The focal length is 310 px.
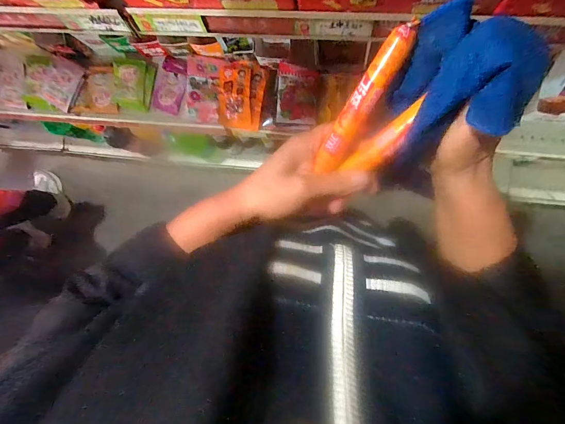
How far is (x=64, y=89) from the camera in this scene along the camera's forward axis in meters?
0.782

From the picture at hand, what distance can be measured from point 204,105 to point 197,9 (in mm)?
414

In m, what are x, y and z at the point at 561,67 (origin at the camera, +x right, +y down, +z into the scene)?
(0.518, -0.268, 0.572)

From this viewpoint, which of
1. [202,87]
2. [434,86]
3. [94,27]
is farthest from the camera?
[202,87]

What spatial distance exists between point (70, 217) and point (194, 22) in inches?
60.22

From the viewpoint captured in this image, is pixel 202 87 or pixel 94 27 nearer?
pixel 94 27

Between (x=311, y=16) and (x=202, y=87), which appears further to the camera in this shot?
(x=202, y=87)

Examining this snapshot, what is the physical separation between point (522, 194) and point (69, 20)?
136.6cm

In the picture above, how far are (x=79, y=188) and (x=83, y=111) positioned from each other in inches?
34.81

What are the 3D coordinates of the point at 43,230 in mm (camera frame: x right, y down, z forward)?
(-1116, 88, 1437)

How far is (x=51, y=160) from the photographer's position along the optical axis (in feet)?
4.776

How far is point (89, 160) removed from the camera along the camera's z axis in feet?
4.928

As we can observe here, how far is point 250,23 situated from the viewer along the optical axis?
0.369m

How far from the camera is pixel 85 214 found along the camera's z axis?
1563 millimetres

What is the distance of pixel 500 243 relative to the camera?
0.271m

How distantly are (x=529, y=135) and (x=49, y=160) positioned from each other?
71.47 inches

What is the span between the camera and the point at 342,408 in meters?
0.171

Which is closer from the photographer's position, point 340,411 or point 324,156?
point 340,411

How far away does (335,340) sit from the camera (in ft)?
0.679

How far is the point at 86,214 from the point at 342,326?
170.1cm

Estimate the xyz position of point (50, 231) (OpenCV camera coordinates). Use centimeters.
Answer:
(-109.5, 9.1, 145.3)

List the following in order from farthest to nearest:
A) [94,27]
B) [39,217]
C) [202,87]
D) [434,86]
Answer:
1. [39,217]
2. [202,87]
3. [94,27]
4. [434,86]

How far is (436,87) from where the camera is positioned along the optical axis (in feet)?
0.739
